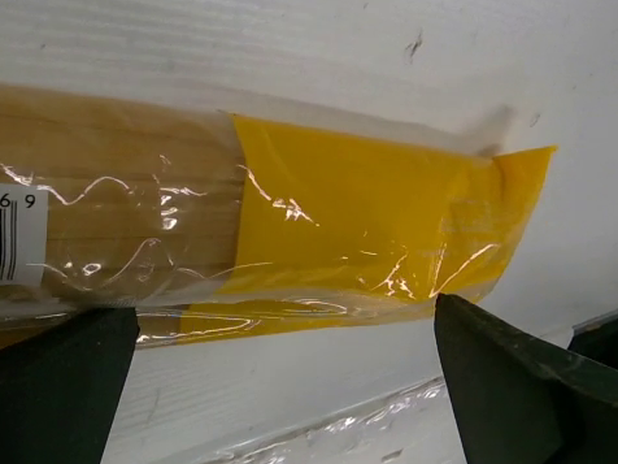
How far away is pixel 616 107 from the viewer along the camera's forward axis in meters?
0.27

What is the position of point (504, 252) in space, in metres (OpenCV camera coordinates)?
(0.083, 0.009, 0.215)

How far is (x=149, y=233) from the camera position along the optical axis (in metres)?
0.12

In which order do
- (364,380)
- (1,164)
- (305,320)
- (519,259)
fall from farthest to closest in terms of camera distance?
(519,259)
(364,380)
(305,320)
(1,164)

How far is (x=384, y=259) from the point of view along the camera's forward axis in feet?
0.55

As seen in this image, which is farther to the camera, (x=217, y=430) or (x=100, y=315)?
(x=217, y=430)

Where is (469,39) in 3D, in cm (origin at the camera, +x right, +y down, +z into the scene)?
(5.8, -6.9, 18.6)

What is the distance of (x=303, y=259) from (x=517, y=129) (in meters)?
0.13

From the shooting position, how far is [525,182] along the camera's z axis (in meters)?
0.21

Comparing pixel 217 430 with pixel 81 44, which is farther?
pixel 217 430

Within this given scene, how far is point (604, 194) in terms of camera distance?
0.31 metres

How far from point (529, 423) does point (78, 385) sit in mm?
95

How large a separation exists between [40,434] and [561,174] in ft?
0.86

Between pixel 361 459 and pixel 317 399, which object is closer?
pixel 317 399

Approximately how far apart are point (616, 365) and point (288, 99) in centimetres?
42.0

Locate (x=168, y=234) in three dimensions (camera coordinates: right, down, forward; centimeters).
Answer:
(-3.4, 0.1, 12.1)

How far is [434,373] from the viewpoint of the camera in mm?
296

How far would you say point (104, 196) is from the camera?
11.0cm

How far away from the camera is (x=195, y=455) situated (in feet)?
0.69

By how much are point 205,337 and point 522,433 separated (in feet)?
0.37

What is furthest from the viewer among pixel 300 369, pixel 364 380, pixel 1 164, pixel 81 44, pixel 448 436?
pixel 448 436

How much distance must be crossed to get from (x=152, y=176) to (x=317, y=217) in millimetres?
50

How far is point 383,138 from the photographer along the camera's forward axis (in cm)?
18.5
